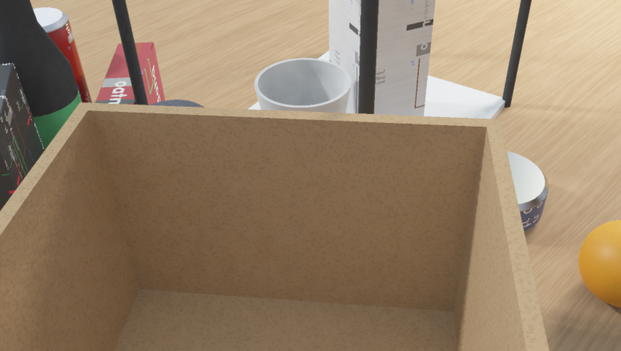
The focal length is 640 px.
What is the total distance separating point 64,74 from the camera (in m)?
0.495

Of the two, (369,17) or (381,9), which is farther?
(381,9)

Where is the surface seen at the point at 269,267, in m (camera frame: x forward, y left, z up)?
(0.468, 0.030, -0.067)

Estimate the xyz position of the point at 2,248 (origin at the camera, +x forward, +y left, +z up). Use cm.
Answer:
(31.3, 15.1, -3.6)

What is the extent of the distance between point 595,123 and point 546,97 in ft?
0.209

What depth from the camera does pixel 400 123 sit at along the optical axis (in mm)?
376

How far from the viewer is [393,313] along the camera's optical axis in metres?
0.476

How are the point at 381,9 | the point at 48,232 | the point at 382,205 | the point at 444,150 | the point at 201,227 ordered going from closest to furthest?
the point at 48,232
the point at 444,150
the point at 382,205
the point at 201,227
the point at 381,9

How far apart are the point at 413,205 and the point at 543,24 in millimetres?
545

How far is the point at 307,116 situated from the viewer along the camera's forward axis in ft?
1.261

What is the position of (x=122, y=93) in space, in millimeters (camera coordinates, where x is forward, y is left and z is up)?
(568, 167, 73)

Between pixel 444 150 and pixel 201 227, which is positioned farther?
pixel 201 227

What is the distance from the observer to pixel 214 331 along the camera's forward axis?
46.7 cm

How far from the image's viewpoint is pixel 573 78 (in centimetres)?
73.9

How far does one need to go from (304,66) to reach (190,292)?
23.4 centimetres

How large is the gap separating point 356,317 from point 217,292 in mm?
108

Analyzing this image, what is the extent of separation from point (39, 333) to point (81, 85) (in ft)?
1.103

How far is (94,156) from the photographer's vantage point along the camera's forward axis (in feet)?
1.339

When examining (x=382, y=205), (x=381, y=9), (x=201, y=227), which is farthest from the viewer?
(x=381, y=9)

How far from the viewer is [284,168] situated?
0.408 m

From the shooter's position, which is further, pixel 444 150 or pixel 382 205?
pixel 382 205

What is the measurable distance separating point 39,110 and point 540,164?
17.76 inches

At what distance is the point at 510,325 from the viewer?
0.283 m
